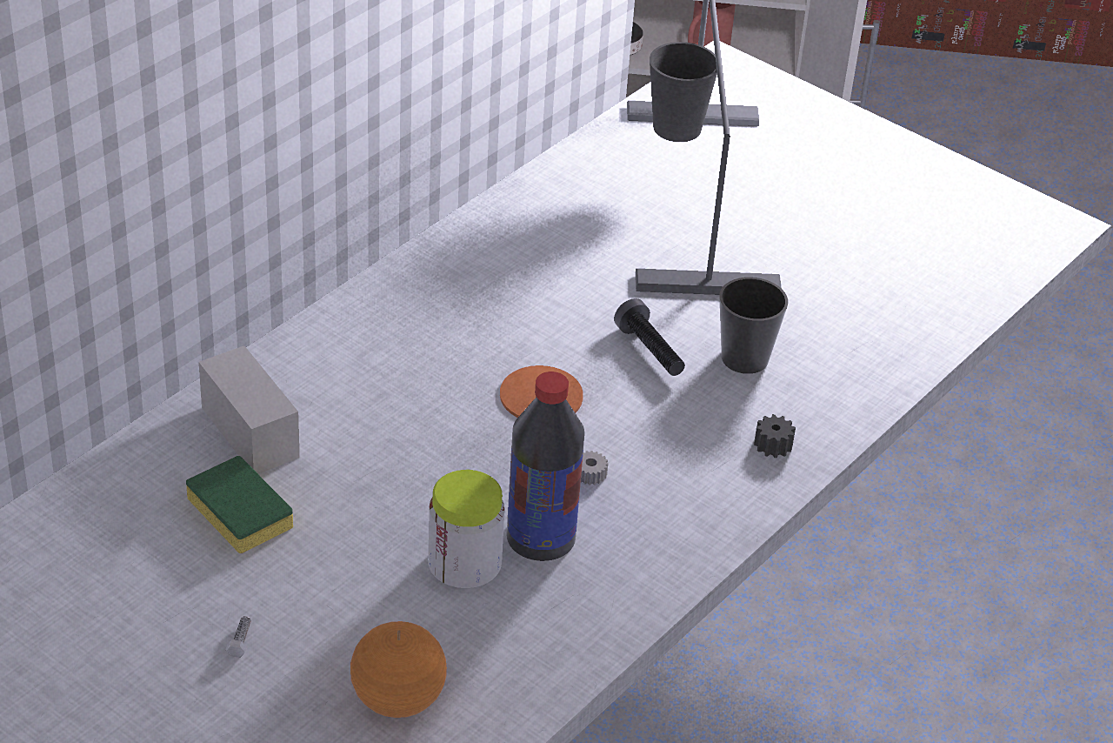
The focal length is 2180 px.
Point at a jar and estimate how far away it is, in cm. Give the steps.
Location: (466, 529)
Edges: (464, 587), (467, 470)
Size in pixels = √((467 - 464)² + (587 - 470)²) = 117 px
Actual size ≈ 11.0 cm
Distance = focal length × actual size / size in pixels = 2180 × 11.0 / 117 = 205.0 cm
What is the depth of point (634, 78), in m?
4.362
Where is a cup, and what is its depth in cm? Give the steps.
Location: (681, 89)
Edges: (681, 41), (687, 141)
Size in pixels = √((687 - 681)² + (141 - 41)²) = 100 px
Actual size ≈ 11.2 cm
Distance = focal length × actual size / size in pixels = 2180 × 11.2 / 100 = 244.2 cm
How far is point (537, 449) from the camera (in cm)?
198.1
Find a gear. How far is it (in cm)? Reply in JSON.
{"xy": [594, 468], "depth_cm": 214.9}
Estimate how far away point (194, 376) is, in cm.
247.5
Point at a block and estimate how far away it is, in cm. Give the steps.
Location: (249, 409)
Edges: (209, 357), (290, 461)
Size in pixels = √((290 - 209)² + (461 - 357)²) = 132 px
Actual size ≈ 13.3 cm
Distance = focal length × actual size / size in pixels = 2180 × 13.3 / 132 = 219.7 cm
